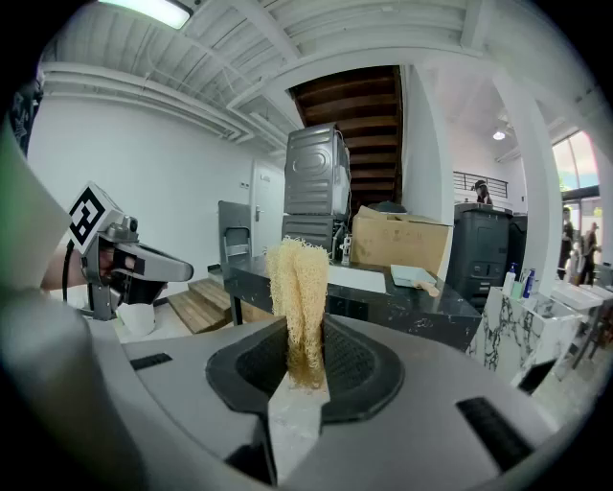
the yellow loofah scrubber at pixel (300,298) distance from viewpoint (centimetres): 10
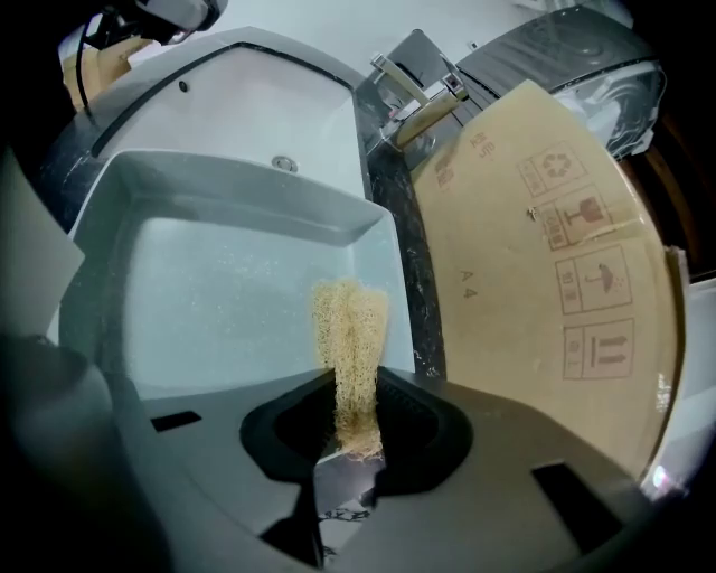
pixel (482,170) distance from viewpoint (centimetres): 17
